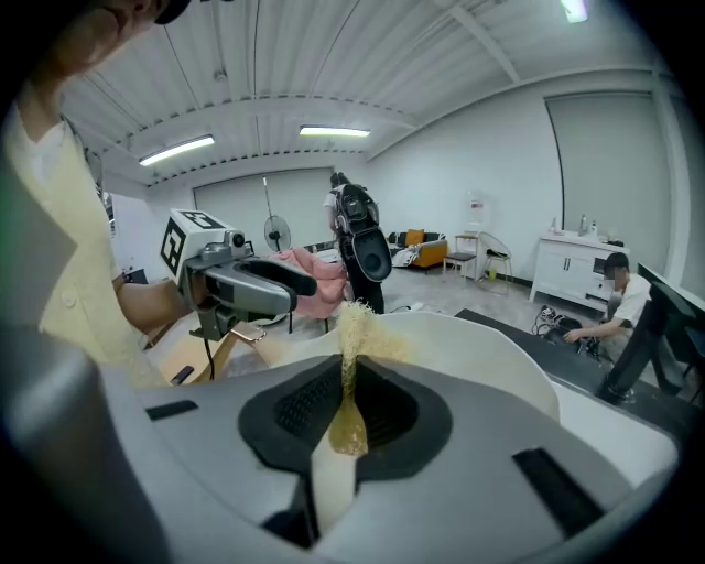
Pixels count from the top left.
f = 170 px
Question: What is the depth separation between the sponge at (353, 331) and the spot at (488, 296), the farther of the two in m? No need to be exact. Number only.
Answer: 1.6

Question: What is the depth separation between the spot at (448, 145) and the spot at (419, 204), the farther of the two in m? No need to be exact. Number only.
Answer: 1.0

Question: What is the depth separation between the spot at (458, 304) and the spot at (275, 170), the farther of the two in m? No need to be exact. Number only.
Answer: 1.5

Question: depth of the spot at (399, 245)
Measure in m. No need to be exact. Number only.
Answer: 3.9

Question: How far do you reckon the sponge at (353, 331) is from the spot at (488, 296) in m? No need to be exact. Number only.
Answer: 2.4

Question: What is the Euclidean distance between the spot at (443, 284) and the spot at (458, 304) in m? No need to be exact. Number only.
Answer: 0.6

Question: Need depth of the spot at (443, 284) from the camera. Measure in m. No need to be exact. Number only.
Answer: 2.3

